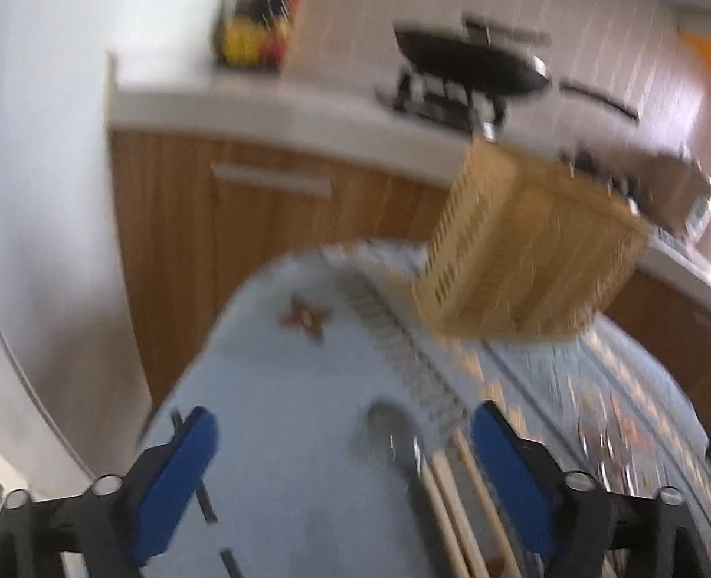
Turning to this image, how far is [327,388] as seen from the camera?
0.212 meters

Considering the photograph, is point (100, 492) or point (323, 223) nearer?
point (100, 492)

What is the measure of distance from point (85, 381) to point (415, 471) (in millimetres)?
448

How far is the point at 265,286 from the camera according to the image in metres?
0.288

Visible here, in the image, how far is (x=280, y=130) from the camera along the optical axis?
35.5 cm

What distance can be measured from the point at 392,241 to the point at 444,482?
0.327 metres

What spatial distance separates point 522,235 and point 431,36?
455 millimetres

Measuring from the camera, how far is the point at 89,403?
389 millimetres

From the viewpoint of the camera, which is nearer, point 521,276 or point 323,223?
point 521,276

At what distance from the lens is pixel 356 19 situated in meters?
0.725

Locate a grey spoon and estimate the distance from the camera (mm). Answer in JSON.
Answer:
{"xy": [395, 442], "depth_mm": 194}

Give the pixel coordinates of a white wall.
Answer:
(23, 159)

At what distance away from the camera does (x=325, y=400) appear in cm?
20.5

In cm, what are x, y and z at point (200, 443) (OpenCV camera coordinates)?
(-4.7, 4.6, 9.5)

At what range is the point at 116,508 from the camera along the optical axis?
0.056m

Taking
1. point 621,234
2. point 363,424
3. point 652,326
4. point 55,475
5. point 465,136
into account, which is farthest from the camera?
point 652,326

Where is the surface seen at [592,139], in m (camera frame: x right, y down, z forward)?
(0.735, -0.478, 0.882)

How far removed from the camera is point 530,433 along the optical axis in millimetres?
220

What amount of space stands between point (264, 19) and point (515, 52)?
1.487 feet
